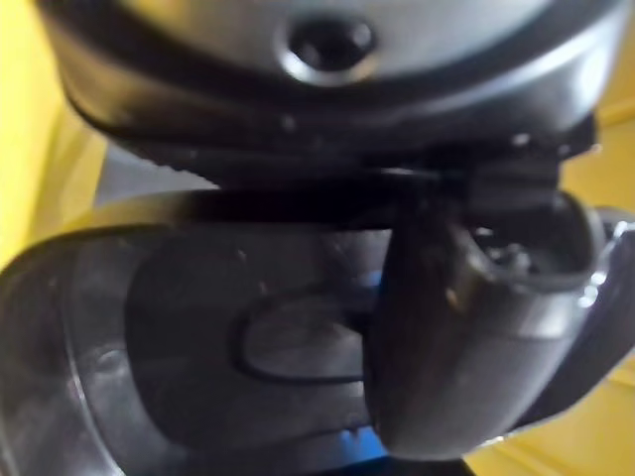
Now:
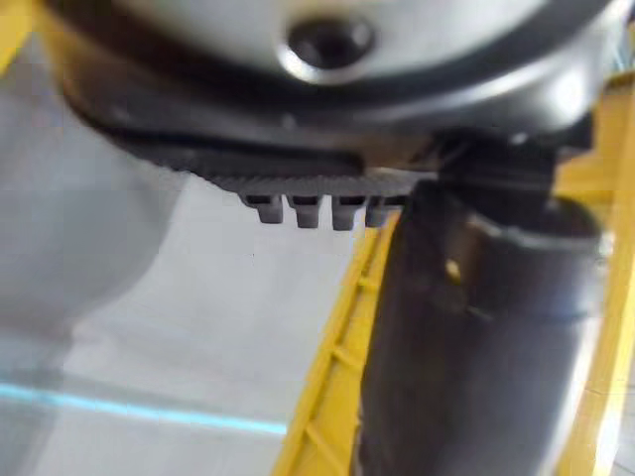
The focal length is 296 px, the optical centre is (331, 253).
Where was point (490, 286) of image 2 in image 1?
moved
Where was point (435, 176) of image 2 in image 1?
on the gripper
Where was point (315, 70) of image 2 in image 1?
moved
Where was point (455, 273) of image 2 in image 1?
moved
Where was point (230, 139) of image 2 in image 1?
on the gripper
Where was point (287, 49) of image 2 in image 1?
moved
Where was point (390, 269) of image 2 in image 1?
on the gripper
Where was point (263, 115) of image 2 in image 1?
on the gripper
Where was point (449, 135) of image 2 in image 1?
on the gripper
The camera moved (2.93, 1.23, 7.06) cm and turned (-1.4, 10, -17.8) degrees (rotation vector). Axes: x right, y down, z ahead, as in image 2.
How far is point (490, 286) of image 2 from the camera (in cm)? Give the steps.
Match in image 1: it moved, so can't triangulate
Depth by eye ~ 4.6 cm
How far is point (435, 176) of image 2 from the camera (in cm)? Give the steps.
Match in image 1: it moves with the camera, so can't triangulate
Depth by eye ~ 5.5 cm
